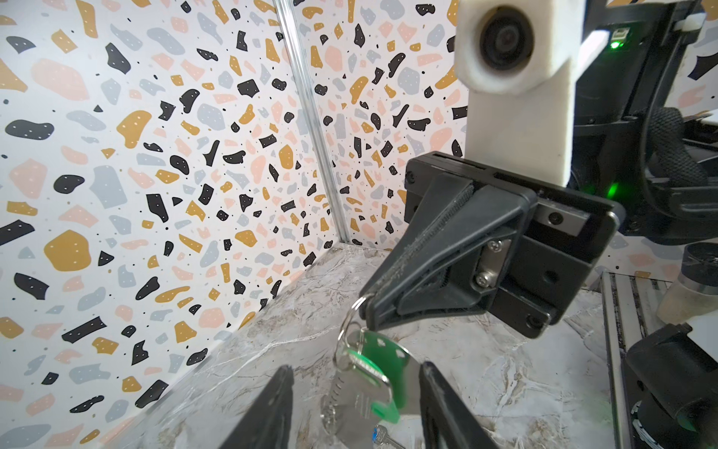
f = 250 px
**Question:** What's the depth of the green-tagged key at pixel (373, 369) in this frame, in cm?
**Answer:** 9.7 centimeters

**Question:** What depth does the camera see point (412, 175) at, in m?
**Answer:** 0.160 meters

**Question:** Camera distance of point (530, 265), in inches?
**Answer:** 4.9 inches

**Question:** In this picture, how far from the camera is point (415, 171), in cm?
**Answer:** 15.3 centimeters

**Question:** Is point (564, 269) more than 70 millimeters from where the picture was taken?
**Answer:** Yes

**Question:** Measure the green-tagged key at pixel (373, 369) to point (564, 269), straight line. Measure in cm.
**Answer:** 9.7 centimeters

